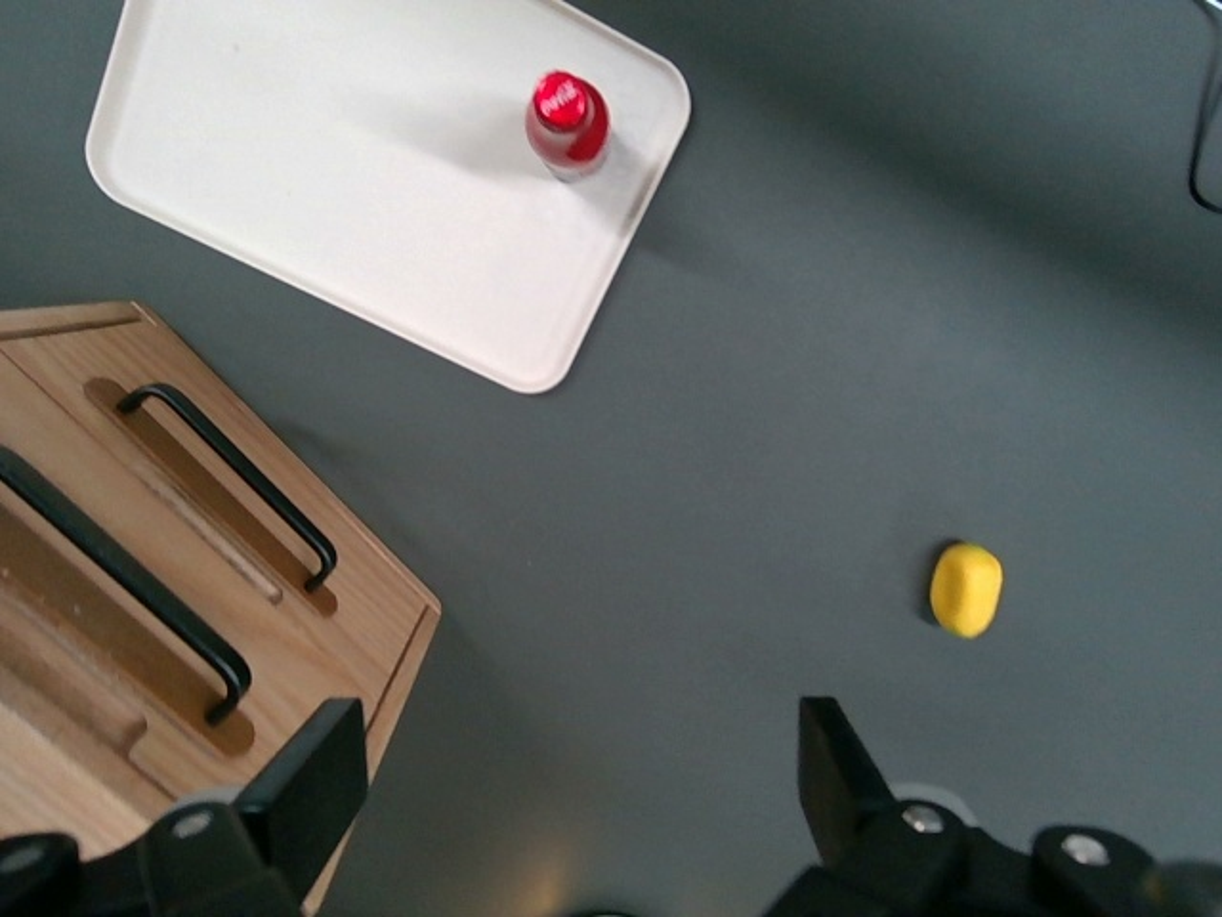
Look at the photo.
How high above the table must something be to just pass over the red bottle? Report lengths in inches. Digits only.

6.0

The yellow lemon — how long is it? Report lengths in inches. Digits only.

3.1

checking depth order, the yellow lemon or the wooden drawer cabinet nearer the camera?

wooden drawer cabinet

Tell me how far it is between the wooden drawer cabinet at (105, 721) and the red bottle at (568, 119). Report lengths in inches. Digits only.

14.4

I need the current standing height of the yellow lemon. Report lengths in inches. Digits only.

1.8

